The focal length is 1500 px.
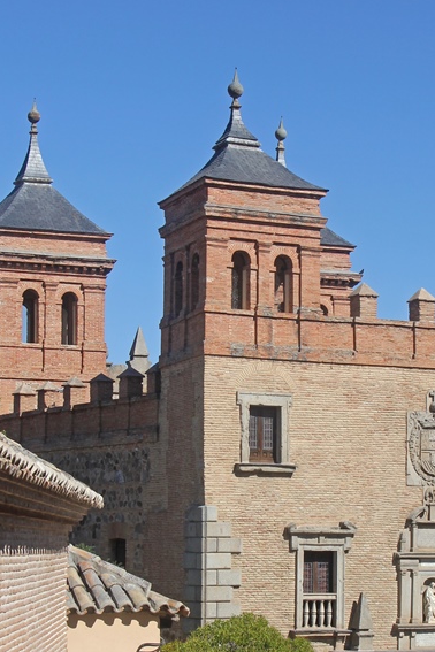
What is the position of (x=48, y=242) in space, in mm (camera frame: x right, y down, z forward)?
(-4502, -2235, 40512)

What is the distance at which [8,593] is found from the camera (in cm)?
859

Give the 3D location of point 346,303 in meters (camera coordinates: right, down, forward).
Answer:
(3.52, -0.63, 40.72)

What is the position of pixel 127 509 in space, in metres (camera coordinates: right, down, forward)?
(-1.90, 3.86, 31.38)

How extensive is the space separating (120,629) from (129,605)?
28 centimetres

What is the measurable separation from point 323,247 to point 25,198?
27.5 ft

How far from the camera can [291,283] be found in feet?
96.6

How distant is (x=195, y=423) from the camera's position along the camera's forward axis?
93.4 feet

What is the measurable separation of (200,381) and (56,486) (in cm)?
1957

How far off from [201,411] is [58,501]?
60.7 ft

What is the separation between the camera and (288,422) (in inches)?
1126

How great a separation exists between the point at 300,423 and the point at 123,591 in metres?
14.5

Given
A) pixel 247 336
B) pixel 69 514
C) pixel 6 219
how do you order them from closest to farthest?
pixel 69 514
pixel 247 336
pixel 6 219

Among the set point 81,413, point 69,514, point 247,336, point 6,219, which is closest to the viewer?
point 69,514

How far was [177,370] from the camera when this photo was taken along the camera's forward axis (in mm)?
29586

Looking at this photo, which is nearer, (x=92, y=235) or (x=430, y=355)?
(x=430, y=355)

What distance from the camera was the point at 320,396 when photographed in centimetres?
2898

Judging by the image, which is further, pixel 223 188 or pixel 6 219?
pixel 6 219

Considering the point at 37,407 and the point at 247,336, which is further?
the point at 37,407

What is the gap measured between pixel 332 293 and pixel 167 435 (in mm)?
12313

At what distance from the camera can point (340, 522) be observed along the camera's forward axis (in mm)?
28877

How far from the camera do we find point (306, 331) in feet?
95.3

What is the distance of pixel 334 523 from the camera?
2882 cm
